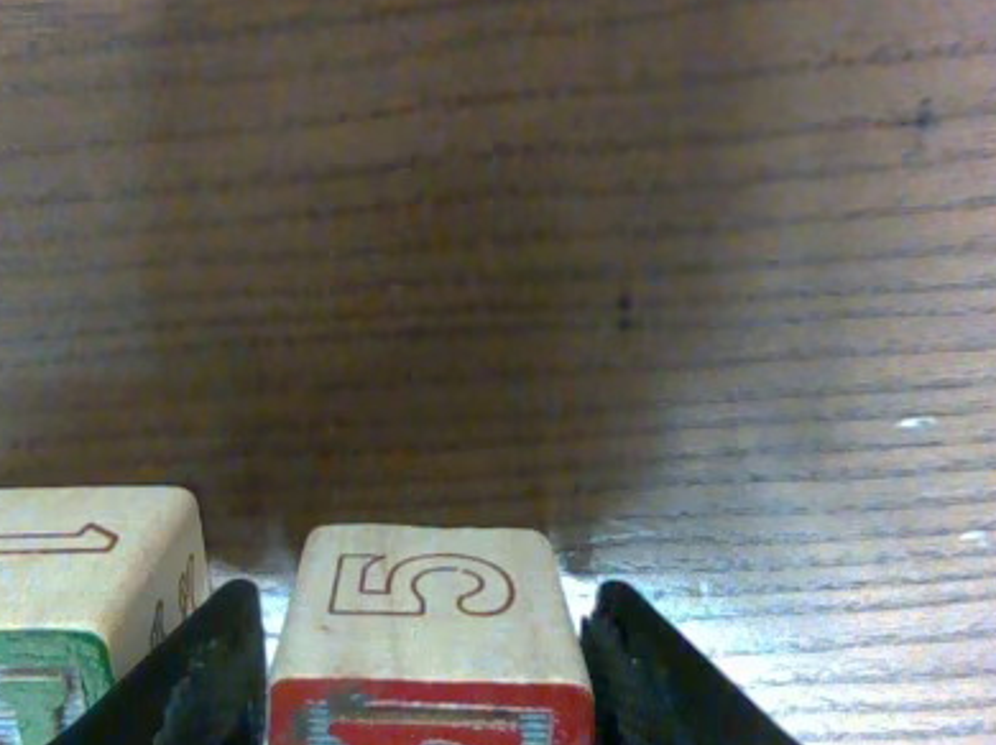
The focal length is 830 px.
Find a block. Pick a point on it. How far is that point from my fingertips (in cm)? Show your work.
Where the fingertips would meet: at (408, 631), depth ≈ 9.5 cm
Block: at (430, 695), depth ≈ 7.1 cm
Ahead = object depth − fingertip depth = 7.1 − 9.5 = -2.4 cm
Right of the fingertips ≈ 0.2 cm
Down from the fingertips ≈ -0.3 cm
Straight-line distance = √(ahead² + right² + down²) = √((-2.4)² + 0.2² + (-0.3)²) = 2.4 cm
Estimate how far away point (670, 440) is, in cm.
10.0
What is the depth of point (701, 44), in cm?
8.9
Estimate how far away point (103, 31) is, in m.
0.089
